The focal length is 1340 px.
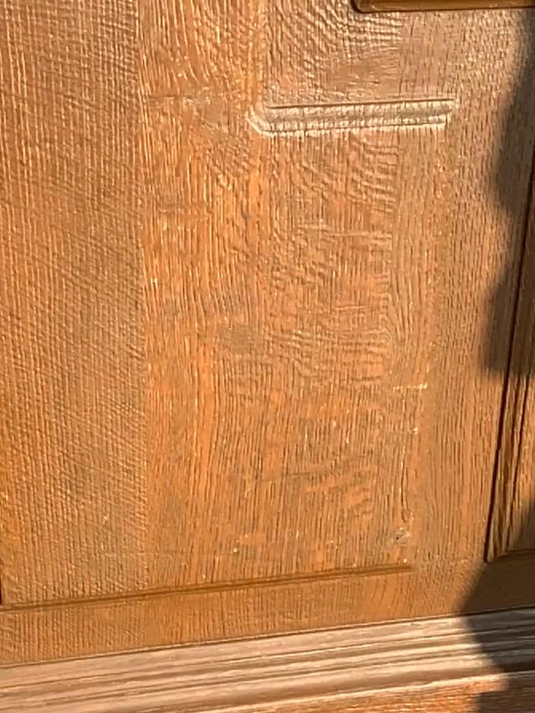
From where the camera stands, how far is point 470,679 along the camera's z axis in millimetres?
1094

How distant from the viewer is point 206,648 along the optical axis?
41.4 inches

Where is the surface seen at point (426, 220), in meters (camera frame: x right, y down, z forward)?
(0.11, -0.09, 0.96)

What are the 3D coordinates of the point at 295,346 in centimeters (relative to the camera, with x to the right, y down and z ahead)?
(2, -1, 97)

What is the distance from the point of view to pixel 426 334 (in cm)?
100

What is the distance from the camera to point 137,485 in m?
0.98

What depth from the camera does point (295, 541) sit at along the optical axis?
3.36 ft

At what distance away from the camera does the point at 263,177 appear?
3.01ft

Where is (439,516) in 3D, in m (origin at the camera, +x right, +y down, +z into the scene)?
(0.14, 0.13, 1.07)

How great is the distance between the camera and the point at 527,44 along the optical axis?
0.95 metres

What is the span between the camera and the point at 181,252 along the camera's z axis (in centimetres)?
92

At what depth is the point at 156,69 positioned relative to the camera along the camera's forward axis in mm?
872
